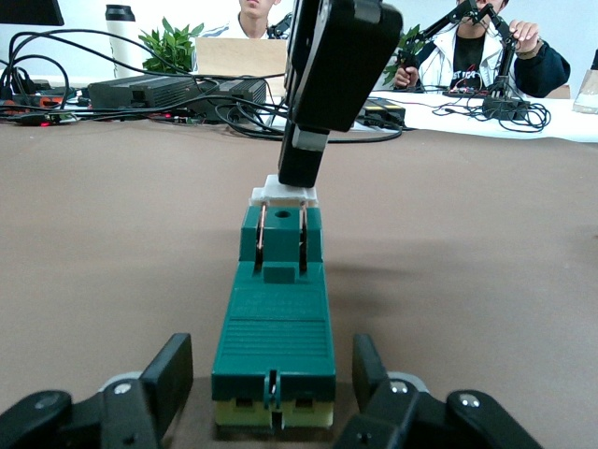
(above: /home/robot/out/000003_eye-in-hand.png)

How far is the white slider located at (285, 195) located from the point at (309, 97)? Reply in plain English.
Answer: Around 5.9 centimeters.
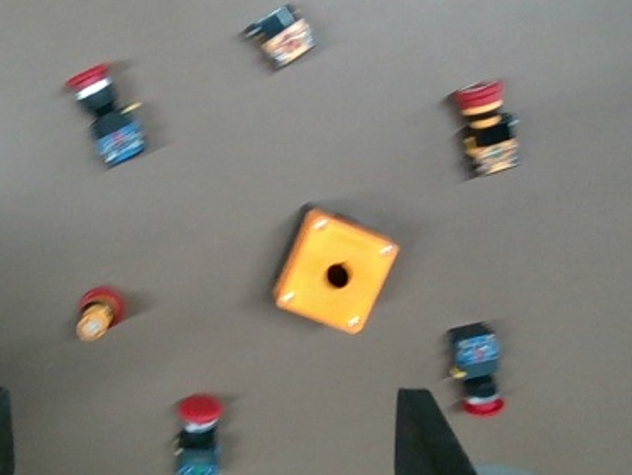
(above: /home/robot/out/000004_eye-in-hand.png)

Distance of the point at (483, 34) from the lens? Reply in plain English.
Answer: It's 56.4 centimeters away.
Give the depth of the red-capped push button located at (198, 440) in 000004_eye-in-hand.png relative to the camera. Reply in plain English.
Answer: The red-capped push button located at (198, 440) in 000004_eye-in-hand.png sits about 58.6 centimeters away.
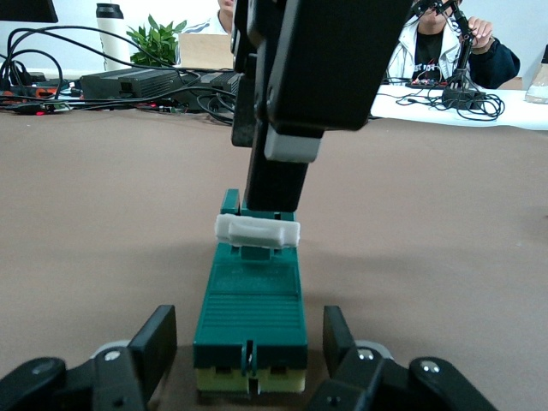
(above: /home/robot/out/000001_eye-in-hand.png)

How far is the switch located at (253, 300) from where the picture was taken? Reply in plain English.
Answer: 14.2 centimeters.
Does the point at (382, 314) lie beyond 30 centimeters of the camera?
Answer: no
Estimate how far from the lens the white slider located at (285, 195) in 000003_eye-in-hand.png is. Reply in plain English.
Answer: I'd estimate 20.5 centimeters.
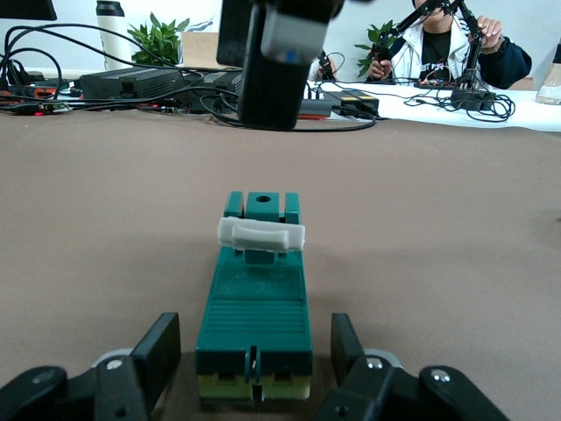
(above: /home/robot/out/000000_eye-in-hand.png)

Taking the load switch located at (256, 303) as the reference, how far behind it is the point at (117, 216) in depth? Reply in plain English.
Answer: It's 12.6 centimeters farther away.
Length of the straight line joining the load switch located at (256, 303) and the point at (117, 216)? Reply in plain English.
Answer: It's about 17.9 centimeters.
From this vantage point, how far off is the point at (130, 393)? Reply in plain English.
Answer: About 8.9 centimeters from the camera.
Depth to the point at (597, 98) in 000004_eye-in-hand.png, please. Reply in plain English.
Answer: 59.3 centimeters.
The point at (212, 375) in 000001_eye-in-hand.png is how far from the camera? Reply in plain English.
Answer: 12.8 centimeters from the camera.
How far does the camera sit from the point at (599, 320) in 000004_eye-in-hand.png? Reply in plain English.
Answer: It's about 64.6 centimeters away.
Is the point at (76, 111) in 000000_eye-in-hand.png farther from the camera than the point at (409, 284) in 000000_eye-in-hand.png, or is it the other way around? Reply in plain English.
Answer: The more distant is the point at (76, 111) in 000000_eye-in-hand.png.
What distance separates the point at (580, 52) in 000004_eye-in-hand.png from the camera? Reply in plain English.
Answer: Maybe 58.0 centimeters.
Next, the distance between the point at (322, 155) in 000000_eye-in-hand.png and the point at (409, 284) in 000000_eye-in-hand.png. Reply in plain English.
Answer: approx 25.0 centimeters
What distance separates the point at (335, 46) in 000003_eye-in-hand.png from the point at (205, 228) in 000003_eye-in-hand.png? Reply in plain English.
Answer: It's about 17.5 centimeters.
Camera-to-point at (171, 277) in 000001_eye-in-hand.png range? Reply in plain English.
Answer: Somewhere near 19.9 centimeters.
